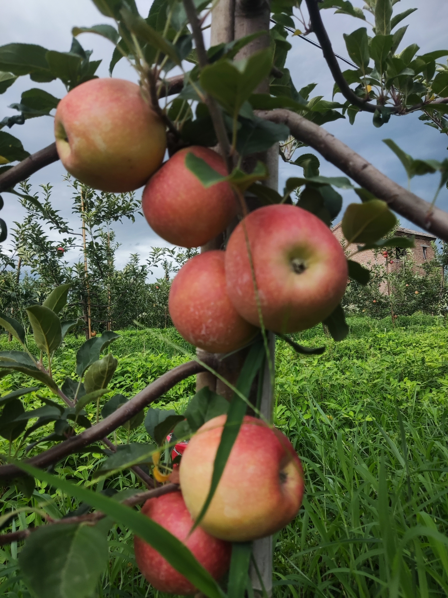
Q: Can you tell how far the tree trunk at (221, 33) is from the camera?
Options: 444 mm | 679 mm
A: 444 mm
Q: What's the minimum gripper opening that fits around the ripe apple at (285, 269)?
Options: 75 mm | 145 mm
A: 75 mm
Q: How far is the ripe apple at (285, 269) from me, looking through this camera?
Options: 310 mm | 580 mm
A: 310 mm
